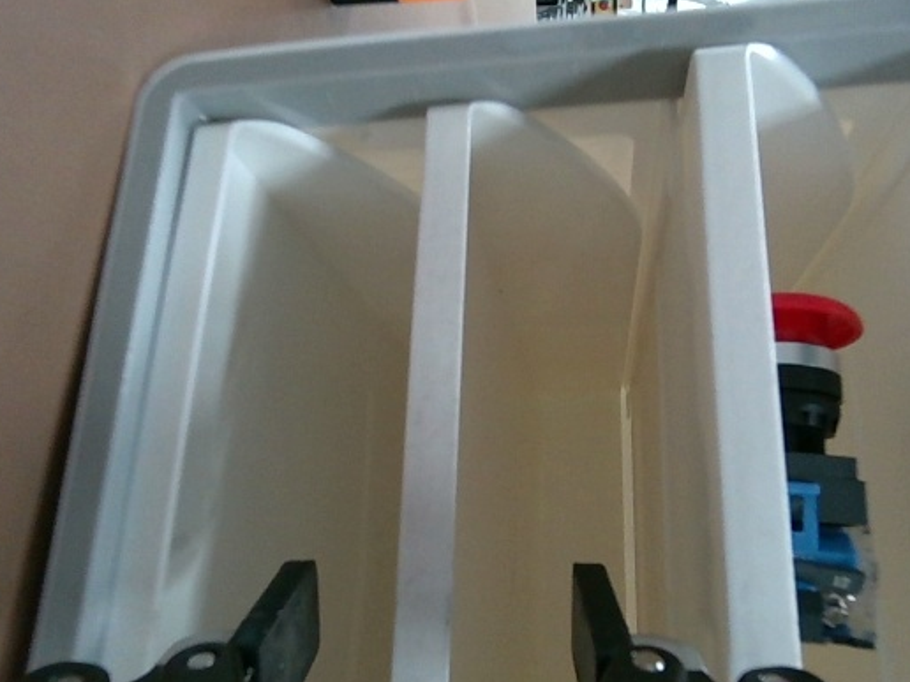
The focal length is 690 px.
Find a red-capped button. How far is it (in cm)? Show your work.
Position in the image: (808, 318)
Edges: (814, 344), (820, 297)
Span in pixels = sqrt((820 - 814)^2 + (344 - 297)^2) = 47 px
True span: about 1.2 cm
Depth = focal length * true span / span in pixels = 690 * 1.2 / 47 = 17.6 cm
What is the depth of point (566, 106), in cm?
18.4
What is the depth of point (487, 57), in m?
0.17
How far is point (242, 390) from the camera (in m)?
0.19
